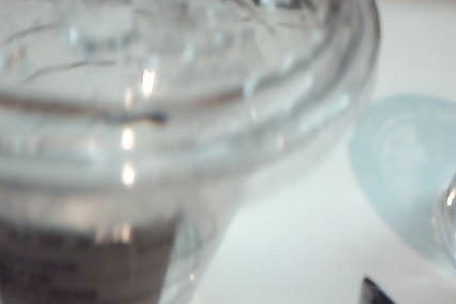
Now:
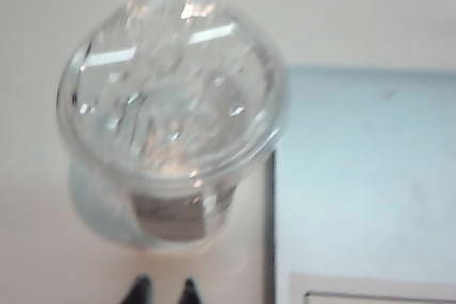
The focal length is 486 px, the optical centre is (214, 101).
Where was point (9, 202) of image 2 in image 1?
out of view
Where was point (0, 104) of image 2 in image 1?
out of view
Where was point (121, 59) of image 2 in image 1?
out of view
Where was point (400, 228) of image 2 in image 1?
out of view
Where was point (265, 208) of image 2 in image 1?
out of view
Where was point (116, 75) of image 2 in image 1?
out of view
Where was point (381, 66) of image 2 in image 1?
out of view
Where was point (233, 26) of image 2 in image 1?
out of view
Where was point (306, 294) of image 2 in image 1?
out of view
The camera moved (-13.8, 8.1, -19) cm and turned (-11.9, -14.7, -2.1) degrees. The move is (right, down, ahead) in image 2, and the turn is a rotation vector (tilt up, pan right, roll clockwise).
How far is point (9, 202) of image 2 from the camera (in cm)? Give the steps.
Same point in image 1: out of view, so can't triangulate
Estimated depth ≈ 27.6 cm
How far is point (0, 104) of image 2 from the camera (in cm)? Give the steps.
Same point in image 1: out of view, so can't triangulate
Estimated depth ≈ 31.2 cm
